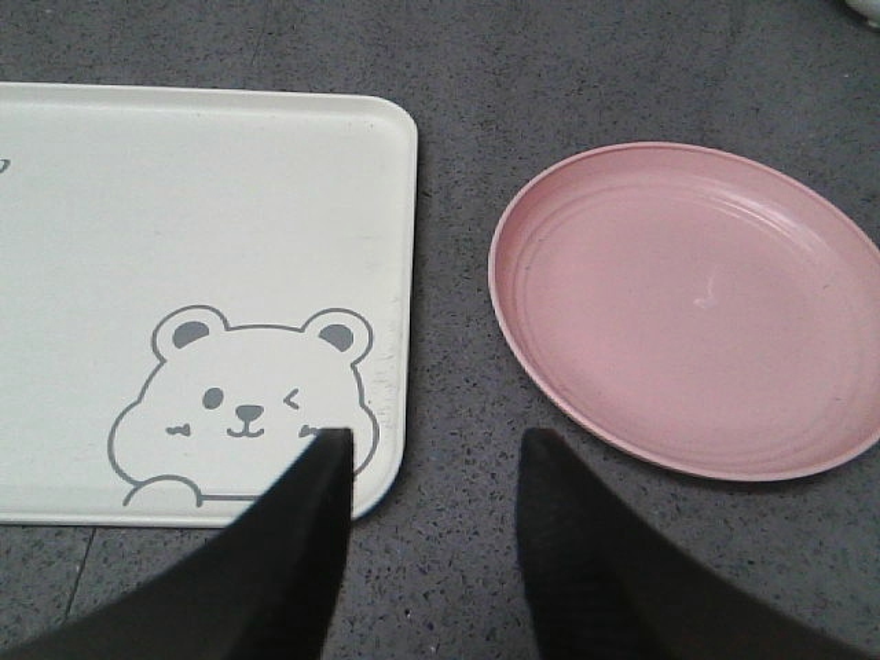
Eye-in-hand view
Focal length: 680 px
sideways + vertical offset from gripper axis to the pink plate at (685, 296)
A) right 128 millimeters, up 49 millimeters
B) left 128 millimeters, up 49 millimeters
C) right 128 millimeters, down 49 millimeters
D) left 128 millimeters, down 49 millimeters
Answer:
C
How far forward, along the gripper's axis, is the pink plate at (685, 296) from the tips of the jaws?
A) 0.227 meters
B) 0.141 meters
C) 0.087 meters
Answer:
A
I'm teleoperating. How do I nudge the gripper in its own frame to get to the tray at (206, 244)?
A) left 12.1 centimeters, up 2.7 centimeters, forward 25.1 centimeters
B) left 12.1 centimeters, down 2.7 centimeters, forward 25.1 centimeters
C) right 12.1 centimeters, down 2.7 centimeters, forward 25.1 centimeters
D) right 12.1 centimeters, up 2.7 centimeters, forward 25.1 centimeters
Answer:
B
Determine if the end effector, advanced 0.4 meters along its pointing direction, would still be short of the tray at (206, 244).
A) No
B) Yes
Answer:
A
